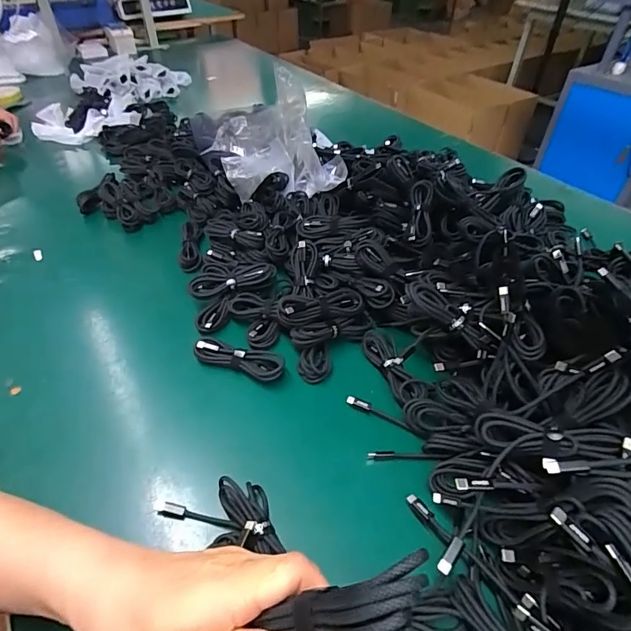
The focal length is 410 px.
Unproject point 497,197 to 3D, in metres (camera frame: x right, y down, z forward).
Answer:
(0.261, -0.169, 0.591)

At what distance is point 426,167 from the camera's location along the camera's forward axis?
2.079 feet

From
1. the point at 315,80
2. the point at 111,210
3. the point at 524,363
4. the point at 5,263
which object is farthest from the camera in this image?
the point at 315,80

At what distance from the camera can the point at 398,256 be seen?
21.65 inches

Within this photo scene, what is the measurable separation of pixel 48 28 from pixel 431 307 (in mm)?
1828

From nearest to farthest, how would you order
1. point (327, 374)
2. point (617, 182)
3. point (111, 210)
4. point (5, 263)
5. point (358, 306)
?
point (327, 374) → point (358, 306) → point (5, 263) → point (111, 210) → point (617, 182)

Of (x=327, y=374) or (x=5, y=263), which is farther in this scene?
(x=5, y=263)

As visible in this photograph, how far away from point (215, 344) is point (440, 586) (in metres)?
0.325

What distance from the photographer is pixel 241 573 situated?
198 millimetres

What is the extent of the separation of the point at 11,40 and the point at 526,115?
2.508 meters

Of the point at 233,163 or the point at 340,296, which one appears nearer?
the point at 340,296

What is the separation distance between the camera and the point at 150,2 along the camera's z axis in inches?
61.92

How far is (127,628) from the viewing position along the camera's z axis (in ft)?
0.623

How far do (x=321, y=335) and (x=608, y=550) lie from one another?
318mm

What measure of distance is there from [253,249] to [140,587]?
45.6cm

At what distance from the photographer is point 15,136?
91.0 centimetres

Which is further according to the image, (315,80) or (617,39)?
(617,39)

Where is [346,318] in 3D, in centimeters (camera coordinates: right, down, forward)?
(3.8, 0.4, 51.1)

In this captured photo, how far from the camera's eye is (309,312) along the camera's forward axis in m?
0.490

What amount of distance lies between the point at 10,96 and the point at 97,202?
2.502 ft

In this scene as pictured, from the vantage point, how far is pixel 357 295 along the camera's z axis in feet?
1.708

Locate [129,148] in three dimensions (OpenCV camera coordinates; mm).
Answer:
(-394, -353, 873)

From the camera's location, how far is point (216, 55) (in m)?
1.686
